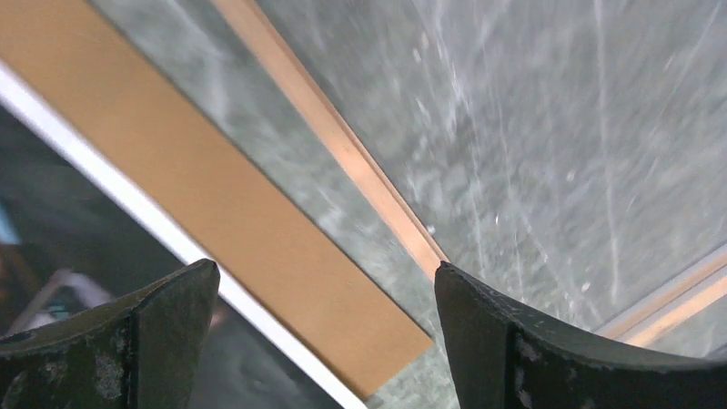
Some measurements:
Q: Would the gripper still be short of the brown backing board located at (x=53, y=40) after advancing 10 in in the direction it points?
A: No.
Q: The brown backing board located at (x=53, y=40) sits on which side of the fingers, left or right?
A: Left!
